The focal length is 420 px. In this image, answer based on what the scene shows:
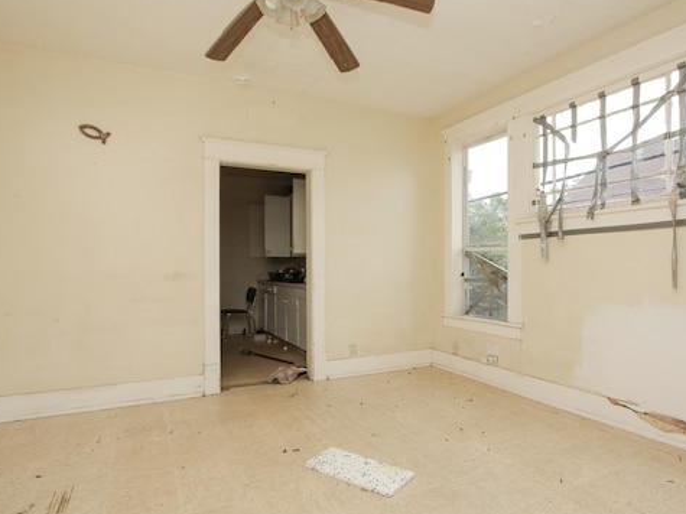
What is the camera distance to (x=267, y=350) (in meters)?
5.40

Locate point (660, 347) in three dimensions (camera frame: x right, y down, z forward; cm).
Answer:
(199, 56, 259)

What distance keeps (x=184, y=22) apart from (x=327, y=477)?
2911mm

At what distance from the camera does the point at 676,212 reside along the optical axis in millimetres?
2509

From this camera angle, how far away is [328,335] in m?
4.08

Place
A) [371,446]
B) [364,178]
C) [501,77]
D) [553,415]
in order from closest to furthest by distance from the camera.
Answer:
[371,446] → [553,415] → [501,77] → [364,178]

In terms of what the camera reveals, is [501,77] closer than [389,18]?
No

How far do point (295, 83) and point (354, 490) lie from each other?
125 inches

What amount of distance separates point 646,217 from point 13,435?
4.34 metres

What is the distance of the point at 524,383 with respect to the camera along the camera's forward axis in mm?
3454

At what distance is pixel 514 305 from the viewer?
11.7ft

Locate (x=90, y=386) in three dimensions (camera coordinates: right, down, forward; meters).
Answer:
(-1.93, 0.99, 3.21)

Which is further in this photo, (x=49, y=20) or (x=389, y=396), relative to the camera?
(x=389, y=396)

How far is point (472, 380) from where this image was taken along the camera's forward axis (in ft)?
12.9

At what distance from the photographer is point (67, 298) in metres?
3.17

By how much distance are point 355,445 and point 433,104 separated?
3.25 metres

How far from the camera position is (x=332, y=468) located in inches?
88.4

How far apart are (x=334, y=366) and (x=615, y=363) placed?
2340 millimetres

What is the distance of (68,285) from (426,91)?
11.2 feet

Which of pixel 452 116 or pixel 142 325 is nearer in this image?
pixel 142 325

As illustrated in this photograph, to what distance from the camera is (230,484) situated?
211 cm

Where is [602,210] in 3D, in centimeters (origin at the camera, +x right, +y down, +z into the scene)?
(183, -33, 291)

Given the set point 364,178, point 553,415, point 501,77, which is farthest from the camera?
point 364,178
